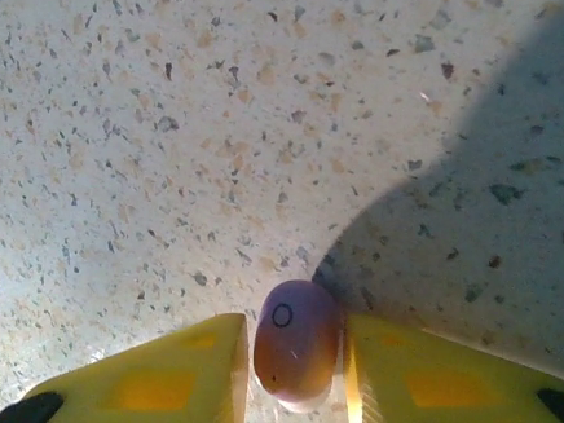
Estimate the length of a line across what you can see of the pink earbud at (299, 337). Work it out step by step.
Physical size ≈ 2.6 cm
Opposite edges: (293, 412), (305, 279)
Apparent size = √((305 - 293)² + (412 - 279)²) = 134 px
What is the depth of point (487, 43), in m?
0.076
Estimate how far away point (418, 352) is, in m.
0.074
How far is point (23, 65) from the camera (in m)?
0.138
